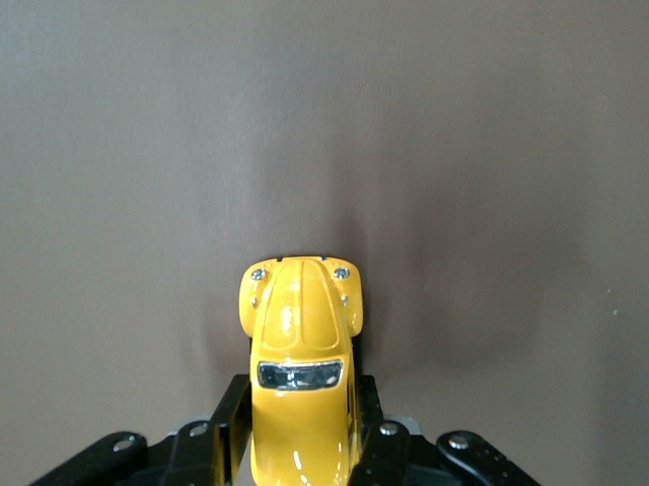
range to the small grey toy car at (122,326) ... small grey toy car not found
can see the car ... yep
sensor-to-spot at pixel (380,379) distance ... 0.17 meters
